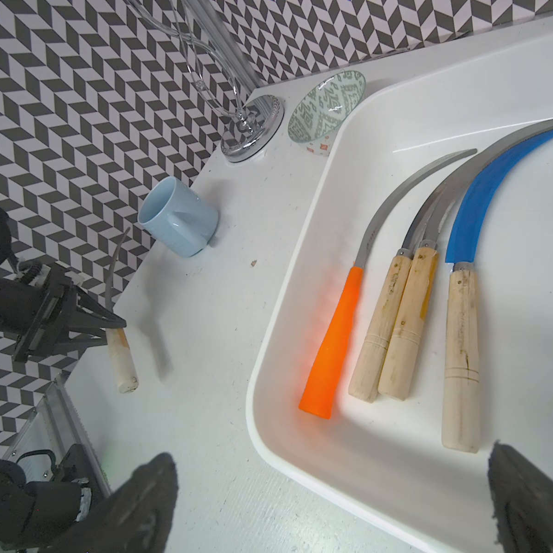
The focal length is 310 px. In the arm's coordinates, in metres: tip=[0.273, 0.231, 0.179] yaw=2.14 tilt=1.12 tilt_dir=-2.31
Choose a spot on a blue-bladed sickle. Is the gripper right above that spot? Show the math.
Blue-bladed sickle: pixel (460, 429)
Where the gripper would land: (421, 488)
Gap right in the image ≈ 0.034 m
Gap up in the image ≈ 0.031 m
Image right, in the arm's axes = (cos(yaw), sin(yaw)) = (cos(2.14), sin(2.14)) = (-0.539, 0.842)
Image up, in the arm's axes = (-sin(yaw), cos(yaw)) = (-0.842, -0.539)
Move = gap right · image right + gap up · image up = 0.034 · (-0.539, 0.842) + 0.031 · (-0.842, -0.539) = (-0.044, 0.012) m
New position = tip + move = (0.273, 0.231) + (-0.044, 0.012) = (0.229, 0.243) m
Length of the move = √((-0.044)² + 0.012²) = 0.046 m
Lined up (within 0.02 m)? 0.046 ≥ 0.02, so no
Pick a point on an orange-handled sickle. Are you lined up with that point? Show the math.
Orange-handled sickle: pixel (319, 394)
Where the gripper would land: (421, 488)
Gap right in the image ≈ -0.074 m
Gap up in the image ≈ 0.066 m
Image right, in the arm's axes = (cos(yaw), sin(yaw)) = (cos(2.14), sin(2.14)) = (-0.539, 0.842)
Image up, in the arm's axes = (-sin(yaw), cos(yaw)) = (-0.842, -0.539)
Move = gap right · image right + gap up · image up = -0.074 · (-0.539, 0.842) + 0.066 · (-0.842, -0.539) = (-0.016, -0.098) m
New position = tip + move = (0.273, 0.231) + (-0.016, -0.098) = (0.257, 0.133) m
Length of the move = √((-0.016)² + (-0.098)²) = 0.099 m
Lined up (within 0.02 m)? 0.099 ≥ 0.02, so no
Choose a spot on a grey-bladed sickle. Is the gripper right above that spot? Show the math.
Grey-bladed sickle: pixel (451, 158)
Where the gripper would land: (421, 488)
Gap right in the image ≈ 0.085 m
Gap up in the image ≈ 0.281 m
Image right, in the arm's axes = (cos(yaw), sin(yaw)) = (cos(2.14), sin(2.14)) = (-0.539, 0.842)
Image up, in the arm's axes = (-sin(yaw), cos(yaw)) = (-0.842, -0.539)
Move = gap right · image right + gap up · image up = 0.085 · (-0.539, 0.842) + 0.281 · (-0.842, -0.539) = (-0.282, -0.080) m
New position = tip + move = (0.273, 0.231) + (-0.282, -0.080) = (-0.009, 0.151) m
Length of the move = √((-0.282)² + (-0.080)²) = 0.293 m
Lined up (within 0.02 m)? 0.293 ≥ 0.02, so no
